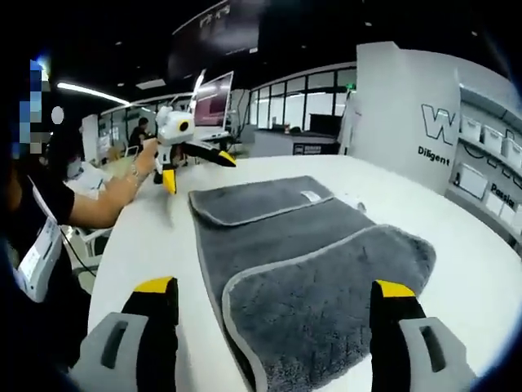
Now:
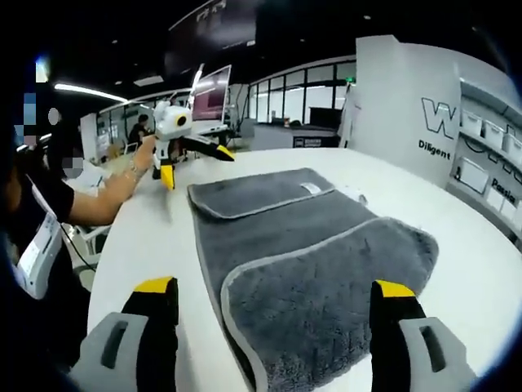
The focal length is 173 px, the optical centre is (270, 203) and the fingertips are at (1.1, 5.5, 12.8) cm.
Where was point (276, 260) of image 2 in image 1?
[276, 267]
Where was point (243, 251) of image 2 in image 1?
[244, 256]
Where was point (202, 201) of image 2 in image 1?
[203, 207]
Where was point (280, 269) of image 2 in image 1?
[280, 275]
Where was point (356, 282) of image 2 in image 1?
[355, 288]
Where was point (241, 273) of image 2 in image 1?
[241, 280]
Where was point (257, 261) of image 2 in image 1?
[257, 268]
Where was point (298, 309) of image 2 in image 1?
[297, 315]
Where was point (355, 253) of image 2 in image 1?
[354, 260]
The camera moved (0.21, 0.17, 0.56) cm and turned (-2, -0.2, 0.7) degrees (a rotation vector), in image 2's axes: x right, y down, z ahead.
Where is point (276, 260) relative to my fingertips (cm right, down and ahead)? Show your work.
In image 1: (276, 267)
Lens distortion: small
Corrected for the turn = (276, 267) rotated by (2, 0.2, -0.7) degrees = (277, 260)
Disparity in x = 277 − 276 = 1 px, too small to triangulate
Depth by eye ≈ 20.7 cm
Right of the camera ≈ 0.7 cm
Down from the camera ≈ 7.1 cm
Offset = (right, down, depth) − fingertips = (0.7, 7.1, 20.7) − (1.1, 5.5, 12.8) = (-0.4, 1.6, 7.9) cm
Between the fingers? no
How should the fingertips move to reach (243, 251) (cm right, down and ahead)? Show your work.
In image 1: (244, 256)
Lens distortion: small
Corrected for the turn = (244, 256) rotated by (2, 0.2, -0.7) degrees = (245, 250)
Disparity in x = 245 − 243 = 2 px, too small to triangulate
Depth by eye ≈ 22.4 cm
Right of the camera ≈ -3.6 cm
Down from the camera ≈ 6.4 cm
Offset = (right, down, depth) − fingertips = (-3.6, 6.4, 22.4) − (1.1, 5.5, 12.8) = (-4.7, 0.9, 9.6) cm
Between the fingers? no
